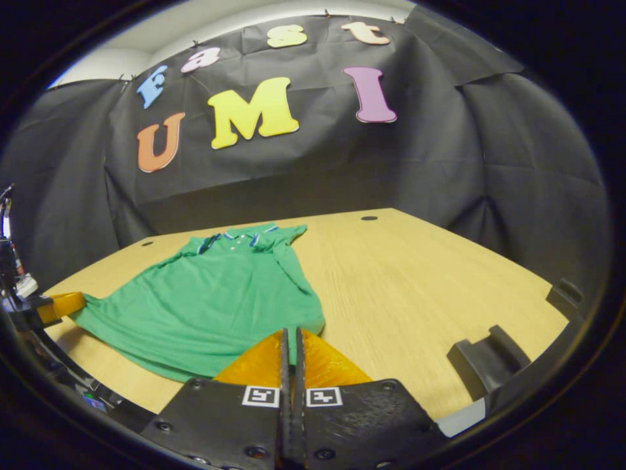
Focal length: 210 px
1. Compared with the spot at pixel x=334, y=126, is the spot at pixel x=400, y=282 closer to the camera? Return JSON.
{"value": true}
2. What depth does the camera see the spot at pixel x=169, y=341 at? Measure in inches. No need to be exact. Return JSON.
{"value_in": 7}
3. Work out how far the spot at pixel x=118, y=219 is from the spot at pixel x=400, y=282. Measure in inches. No need to be exact. Return JSON.
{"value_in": 50}
4. Between the spot at pixel x=144, y=273 and the spot at pixel x=456, y=211, which is nearer the lens? Return JSON.
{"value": "spot at pixel x=144, y=273"}
